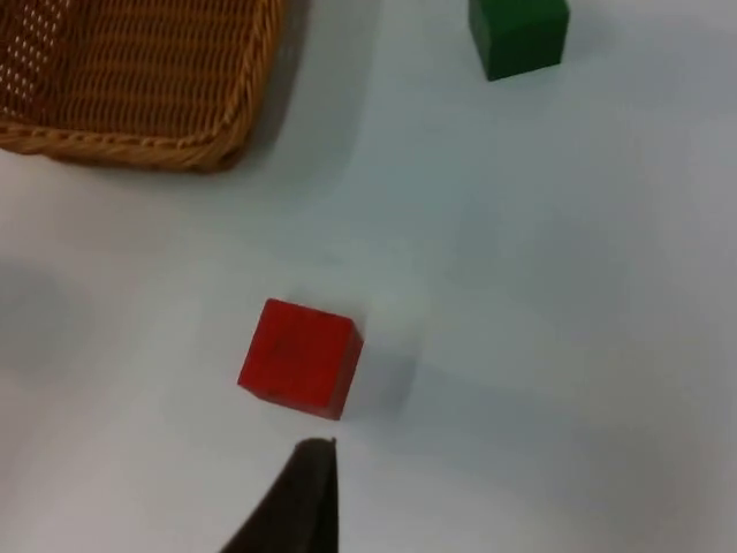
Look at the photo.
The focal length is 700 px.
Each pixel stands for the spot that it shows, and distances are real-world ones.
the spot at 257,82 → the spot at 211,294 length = 13 centimeters.
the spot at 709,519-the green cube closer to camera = The spot at 709,519.
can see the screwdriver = No.
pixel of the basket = 137,80
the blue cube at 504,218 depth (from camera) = Blue cube not visible.
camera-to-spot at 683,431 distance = 37 centimeters.
